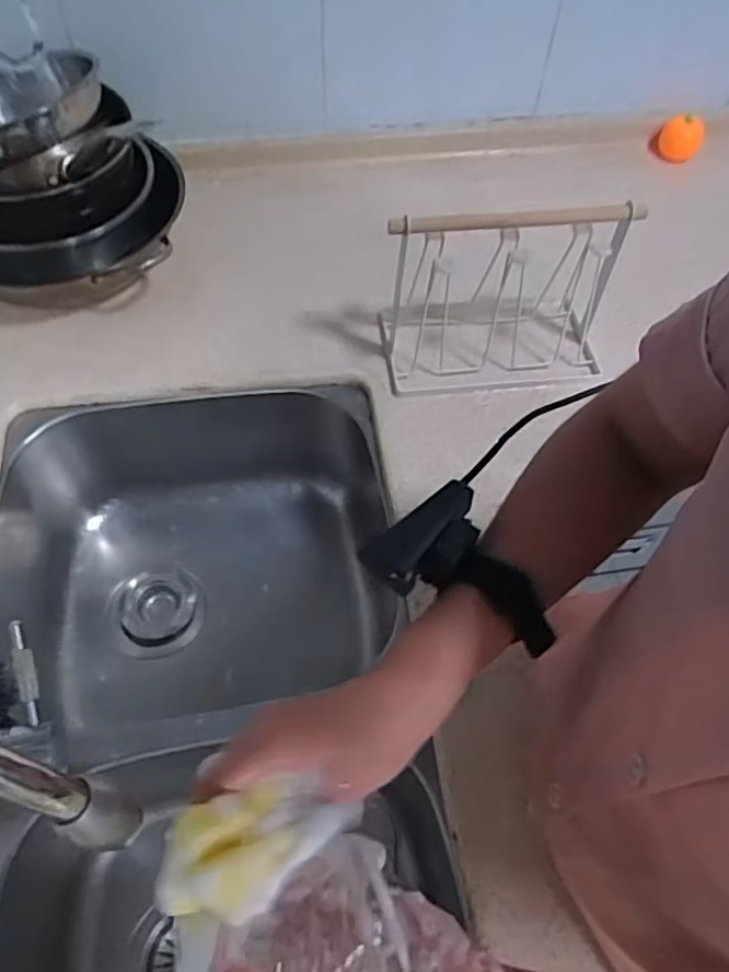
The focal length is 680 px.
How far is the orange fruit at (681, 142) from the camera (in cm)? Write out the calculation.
Endpoints: (682, 114), (682, 163)
Real size ≈ 7.2 cm
Size in pixels = 163 − 114 = 49 px
Distance from the camera = focal length × real size ÷ size in pixels = 680 × 7.2 ÷ 49 = 99.9 cm
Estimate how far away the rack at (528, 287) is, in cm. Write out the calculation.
Endpoints: (387, 233), (646, 216)
Real size ≈ 27.2 cm
Size in pixels = √((646 − 387)² + (233 − 216)²) = 260 px
Distance from the camera = focal length × real size ÷ size in pixels = 680 × 27.2 ÷ 260 = 71.1 cm
